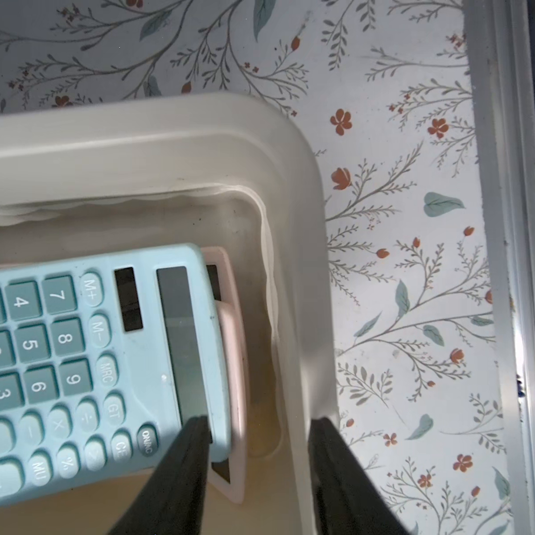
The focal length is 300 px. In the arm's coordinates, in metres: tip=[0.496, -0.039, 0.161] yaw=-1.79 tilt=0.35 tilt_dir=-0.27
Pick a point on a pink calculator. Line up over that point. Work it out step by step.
Pink calculator: pixel (238, 352)
Spot straight below the gripper: (260, 305)
Gap right in the image ≈ -0.012 m
Gap up in the image ≈ -0.006 m
Image right, in the arm's axes = (cos(yaw), sin(yaw)) = (cos(-1.79), sin(-1.79)) = (-0.217, -0.976)
Image up, in the arm's axes = (-sin(yaw), cos(yaw)) = (0.976, -0.217)
Move = gap right × image right + gap up × image up = -0.012 × (-0.217, -0.976) + (-0.006) × (0.976, -0.217) = (-0.003, 0.013) m
New position = tip + move = (0.496, -0.039) + (-0.003, 0.013) = (0.493, -0.026) m
Length of the move = √((-0.003)² + 0.013²) = 0.013 m
Lined up to begin with (within 0.02 m)? 0.013 < 0.02, so yes
